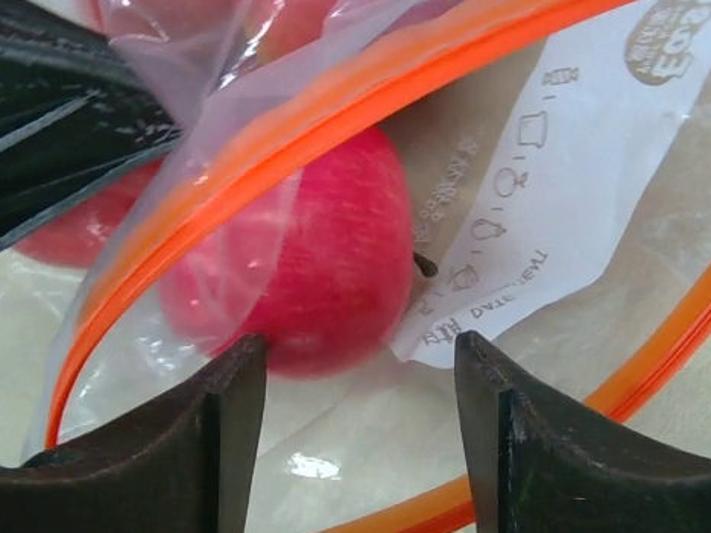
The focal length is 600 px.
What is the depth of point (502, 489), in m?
0.100
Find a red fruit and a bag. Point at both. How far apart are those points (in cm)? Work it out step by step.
Red fruit: at (331, 304), depth ≈ 14.9 cm
Bag: at (599, 91), depth ≈ 17.5 cm
Difference in the image plane ≈ 9.9 cm
Depth difference = 17.5 − 14.9 = 2.6 cm
Straight-line distance = √(difference in the image plane² + depth difference²) = √(9.9² + 2.6²) = 10.2 cm
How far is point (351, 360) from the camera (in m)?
0.161
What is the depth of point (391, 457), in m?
0.206
